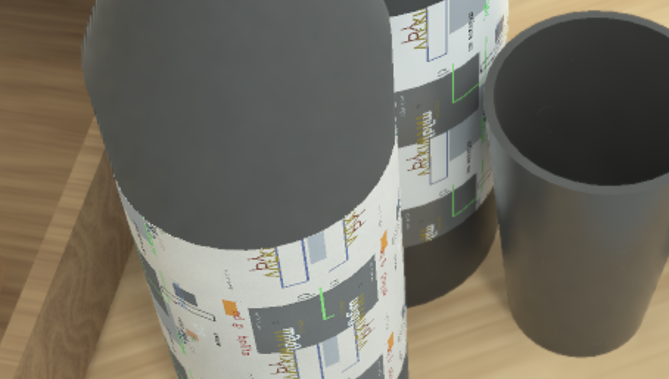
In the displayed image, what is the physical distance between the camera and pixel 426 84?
0.42m

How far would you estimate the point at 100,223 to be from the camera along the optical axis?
48.4cm

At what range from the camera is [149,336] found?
0.52 m

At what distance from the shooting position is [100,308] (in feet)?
1.63

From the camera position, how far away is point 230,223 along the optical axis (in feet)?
1.13

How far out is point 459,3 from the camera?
1.304 ft

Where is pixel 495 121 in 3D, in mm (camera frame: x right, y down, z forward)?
(47, -20, 420)

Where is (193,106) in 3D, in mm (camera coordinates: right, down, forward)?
(-31, -18, 319)

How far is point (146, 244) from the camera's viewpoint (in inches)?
14.79

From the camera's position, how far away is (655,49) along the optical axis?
0.44m

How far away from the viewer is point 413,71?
411 millimetres
